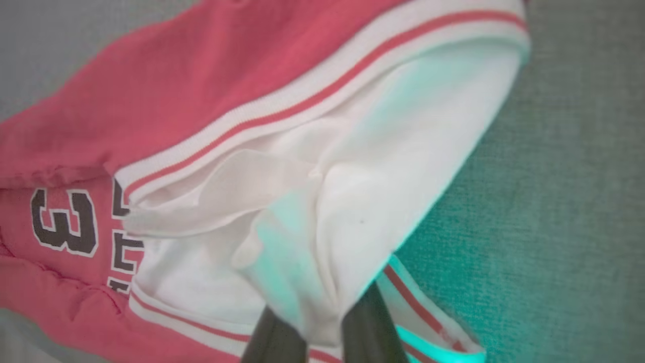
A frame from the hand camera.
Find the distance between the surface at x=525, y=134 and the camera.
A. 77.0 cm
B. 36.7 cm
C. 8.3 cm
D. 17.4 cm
C.
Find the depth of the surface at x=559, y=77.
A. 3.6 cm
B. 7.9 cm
B.
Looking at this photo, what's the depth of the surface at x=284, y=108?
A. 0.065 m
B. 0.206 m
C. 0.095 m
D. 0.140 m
C.
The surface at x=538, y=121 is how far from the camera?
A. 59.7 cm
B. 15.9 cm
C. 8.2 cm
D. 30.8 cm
C.
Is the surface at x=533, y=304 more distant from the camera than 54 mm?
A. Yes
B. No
A.
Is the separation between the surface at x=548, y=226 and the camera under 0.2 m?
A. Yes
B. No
A.
